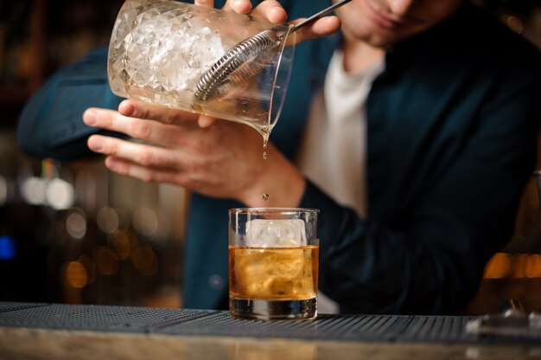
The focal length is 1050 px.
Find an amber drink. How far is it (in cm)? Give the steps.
Pixel: (273, 263)
Edge pixels: (272, 208), (274, 319)
Span in the image = √((274 − 272)² + (319 − 208)²) = 111 px
Actual span ≈ 9.6 cm
Distance = focal length × actual span ÷ span in the image = 1050 × 9.6 ÷ 111 = 90.8 cm
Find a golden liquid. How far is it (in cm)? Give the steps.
Pixel: (273, 273)
Edge pixels: (229, 273), (316, 272)
Span in the image = √((316 − 229)² + (273 − 272)²) = 87 px
Actual span ≈ 7.5 cm
Distance = focal length × actual span ÷ span in the image = 1050 × 7.5 ÷ 87 = 90.5 cm
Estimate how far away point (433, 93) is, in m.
1.335
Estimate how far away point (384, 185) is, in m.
1.346
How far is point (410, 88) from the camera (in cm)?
134.7
